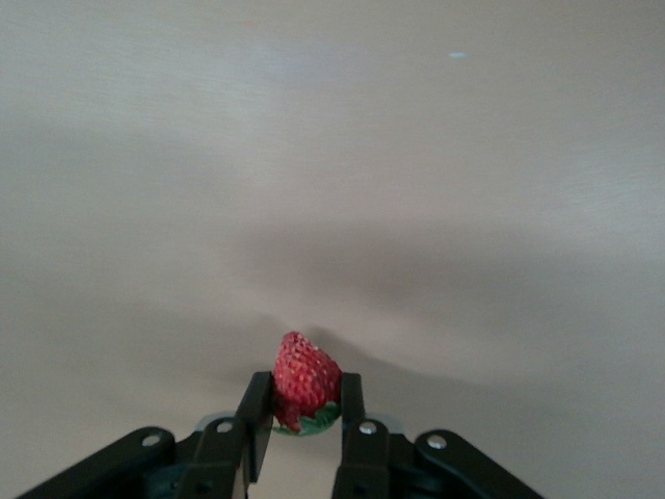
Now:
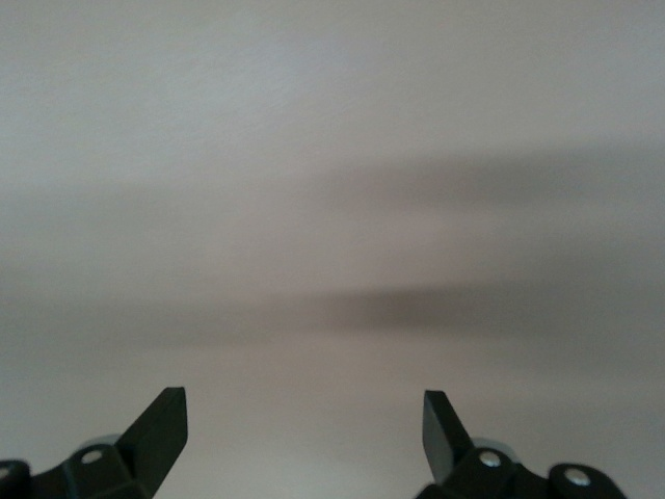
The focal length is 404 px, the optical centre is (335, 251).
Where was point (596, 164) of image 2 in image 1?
[399, 277]
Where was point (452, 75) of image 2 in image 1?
[242, 100]
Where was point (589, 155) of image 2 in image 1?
[392, 262]
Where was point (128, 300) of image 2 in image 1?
out of view
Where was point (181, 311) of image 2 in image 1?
out of view
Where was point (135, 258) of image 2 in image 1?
out of view
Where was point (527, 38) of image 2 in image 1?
[345, 86]
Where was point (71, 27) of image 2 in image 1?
out of view
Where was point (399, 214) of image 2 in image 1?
[136, 262]
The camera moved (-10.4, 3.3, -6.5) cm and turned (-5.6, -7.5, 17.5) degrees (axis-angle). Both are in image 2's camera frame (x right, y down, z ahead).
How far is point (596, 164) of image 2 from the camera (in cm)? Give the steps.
In image 1: (399, 277)
Lens distortion: small
Without the rotation = (399, 277) rotated by (5.6, 7.5, -17.5) degrees = (453, 209)
Disparity in x = 453 - 596 = -143 px
Pixels from centre = 453 - 335 = 118 px
Depth = (focal length * move right - pixels from centre * move ahead) / disparity = (404 * (-10.4) - 118 * (-6.5)) / (-143) = (-4201.6 - (-767)) / (-143) = -3434.6 / (-143) = 24.0 cm
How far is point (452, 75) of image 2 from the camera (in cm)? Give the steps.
In image 1: (242, 100)
Lens distortion: small
Without the rotation = (242, 100) rotated by (5.6, 7.5, -17.5) degrees = (246, 87)
Disparity in x = 246 - 452 = -206 px
Pixels from centre = 246 - 335 = -89 px
Depth = (focal length * move right - pixels from centre * move ahead) / disparity = (404 * (-10.4) - (-89) * (-6.5)) / (-206) = (-4201.6 - 578.5) / (-206) = -4780.1 / (-206) = 23.2 cm
